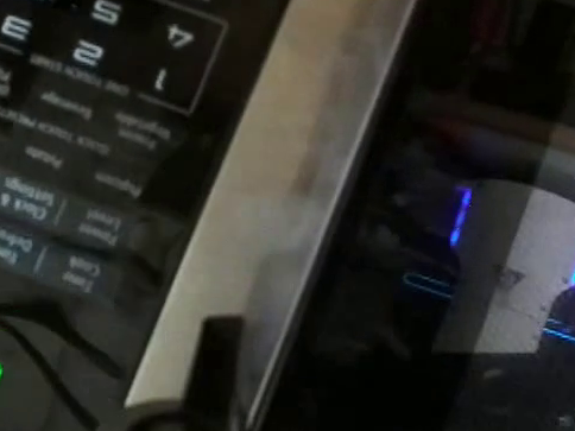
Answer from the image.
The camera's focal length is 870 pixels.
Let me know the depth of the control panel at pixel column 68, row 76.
21.5 centimetres
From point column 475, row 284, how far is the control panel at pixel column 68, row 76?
10.9 centimetres
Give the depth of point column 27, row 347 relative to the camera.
20.5 centimetres
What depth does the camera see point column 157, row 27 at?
21.3 centimetres
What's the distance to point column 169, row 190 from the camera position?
20.5 centimetres
